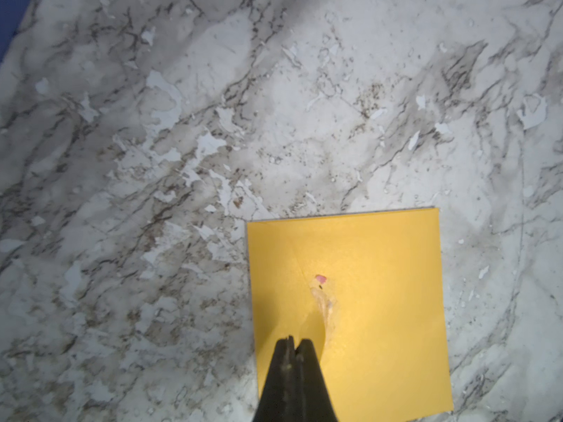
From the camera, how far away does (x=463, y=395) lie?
136mm

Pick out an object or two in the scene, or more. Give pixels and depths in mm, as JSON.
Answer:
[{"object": "yellow envelope", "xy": [386, 256], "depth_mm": 129}]

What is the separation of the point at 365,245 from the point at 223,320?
82 millimetres

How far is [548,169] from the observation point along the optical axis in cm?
15.0

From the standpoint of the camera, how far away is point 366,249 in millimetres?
128

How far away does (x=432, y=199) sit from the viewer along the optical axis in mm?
136

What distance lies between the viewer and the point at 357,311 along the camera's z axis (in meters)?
0.125

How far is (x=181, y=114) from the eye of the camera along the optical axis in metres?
0.116

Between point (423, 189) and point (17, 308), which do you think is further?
point (423, 189)

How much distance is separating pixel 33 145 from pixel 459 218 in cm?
21.9

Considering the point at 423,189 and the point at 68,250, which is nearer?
the point at 68,250

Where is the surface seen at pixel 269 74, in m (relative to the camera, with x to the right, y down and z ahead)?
(-0.006, -0.066, 0.123)

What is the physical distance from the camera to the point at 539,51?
0.150 m

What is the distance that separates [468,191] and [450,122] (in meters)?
0.041

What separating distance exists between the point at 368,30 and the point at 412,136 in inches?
2.41

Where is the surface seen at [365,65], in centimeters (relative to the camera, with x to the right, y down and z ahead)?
(4.7, -7.6, 13.1)

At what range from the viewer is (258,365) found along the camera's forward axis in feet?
0.388

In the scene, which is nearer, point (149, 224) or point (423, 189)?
point (149, 224)
